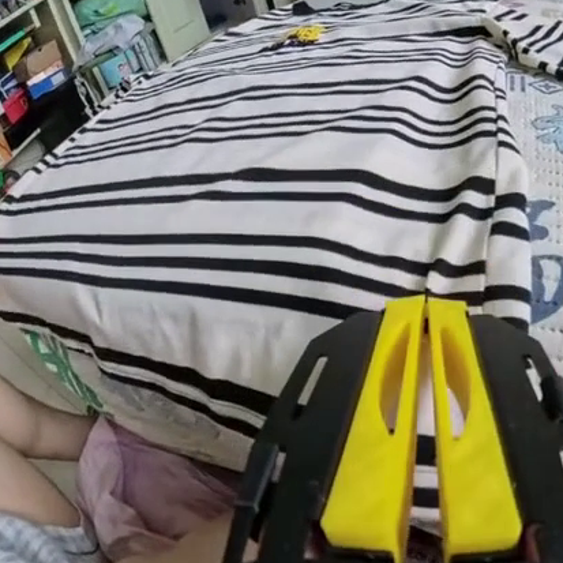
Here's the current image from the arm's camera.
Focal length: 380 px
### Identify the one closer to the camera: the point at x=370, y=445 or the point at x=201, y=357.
The point at x=370, y=445.

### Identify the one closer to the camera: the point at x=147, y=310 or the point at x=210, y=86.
The point at x=147, y=310.

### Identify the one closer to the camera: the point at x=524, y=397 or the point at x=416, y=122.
The point at x=524, y=397.

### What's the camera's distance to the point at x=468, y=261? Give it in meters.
0.172m.

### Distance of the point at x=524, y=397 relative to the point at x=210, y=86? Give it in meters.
0.465m.

